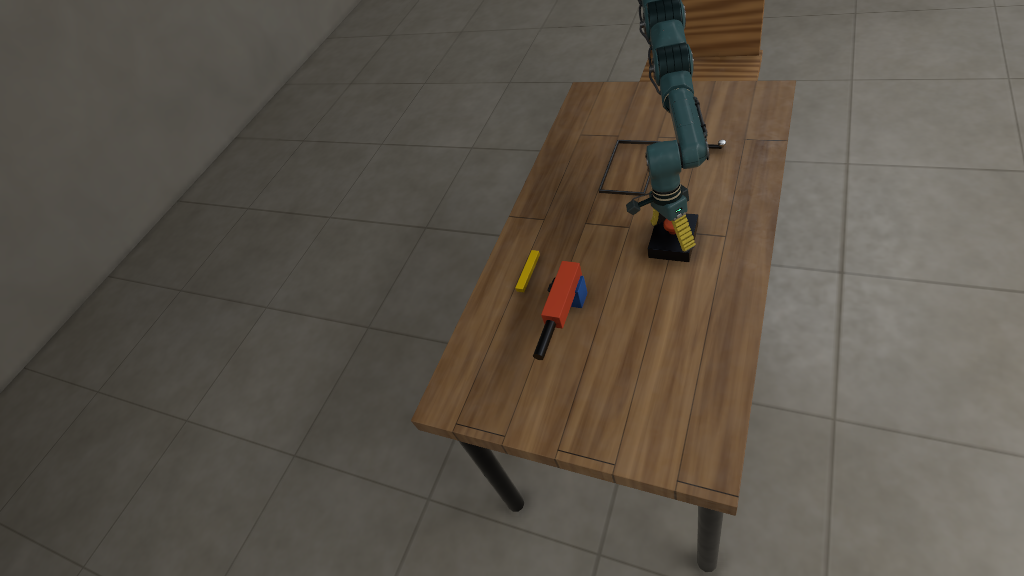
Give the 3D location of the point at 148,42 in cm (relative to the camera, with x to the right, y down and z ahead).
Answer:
(-205.6, -138.9, 325.7)

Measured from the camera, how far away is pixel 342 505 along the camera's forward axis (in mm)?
2029

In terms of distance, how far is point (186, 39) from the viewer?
3.46 meters

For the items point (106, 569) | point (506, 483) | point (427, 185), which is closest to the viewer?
point (506, 483)

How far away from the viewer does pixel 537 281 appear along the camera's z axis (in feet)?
4.84

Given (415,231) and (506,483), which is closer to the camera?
(506,483)

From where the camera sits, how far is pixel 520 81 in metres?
3.44

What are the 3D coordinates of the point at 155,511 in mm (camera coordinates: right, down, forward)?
(-1362, 854, 2199)

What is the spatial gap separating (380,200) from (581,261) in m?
1.84

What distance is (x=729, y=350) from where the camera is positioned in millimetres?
1229

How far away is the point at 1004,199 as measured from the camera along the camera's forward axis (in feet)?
7.06

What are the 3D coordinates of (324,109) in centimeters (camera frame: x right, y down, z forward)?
(-123.8, -117.9, 380.2)

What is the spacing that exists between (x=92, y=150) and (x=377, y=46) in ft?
6.46

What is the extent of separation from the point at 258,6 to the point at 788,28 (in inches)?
131.39

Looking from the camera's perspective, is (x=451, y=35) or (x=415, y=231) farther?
(x=451, y=35)

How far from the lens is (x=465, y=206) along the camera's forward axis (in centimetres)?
286.1

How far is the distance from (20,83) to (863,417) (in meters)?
3.82

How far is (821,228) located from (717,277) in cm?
119.5

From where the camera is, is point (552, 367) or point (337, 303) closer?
point (552, 367)

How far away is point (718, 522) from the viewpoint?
129.0 cm

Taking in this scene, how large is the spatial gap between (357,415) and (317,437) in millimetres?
172

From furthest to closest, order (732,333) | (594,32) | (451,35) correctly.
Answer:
(451,35), (594,32), (732,333)

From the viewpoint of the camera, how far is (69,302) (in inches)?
120.59
